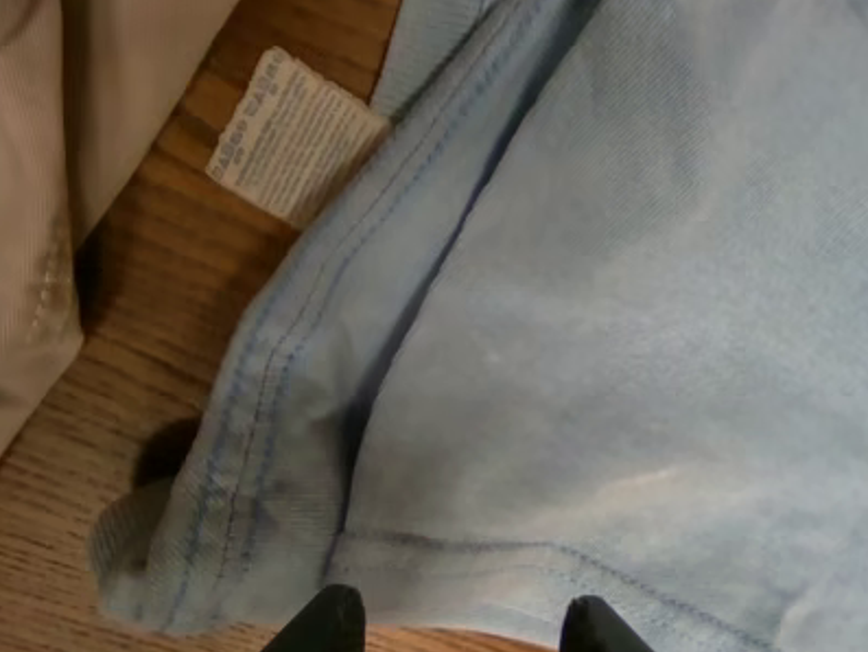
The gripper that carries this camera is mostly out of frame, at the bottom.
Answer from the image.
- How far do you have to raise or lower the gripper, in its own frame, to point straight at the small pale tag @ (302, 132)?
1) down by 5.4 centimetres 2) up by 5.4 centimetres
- 2)
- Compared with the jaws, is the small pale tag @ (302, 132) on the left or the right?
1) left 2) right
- 1)
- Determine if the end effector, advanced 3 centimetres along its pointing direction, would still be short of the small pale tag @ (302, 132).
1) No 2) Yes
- 2)
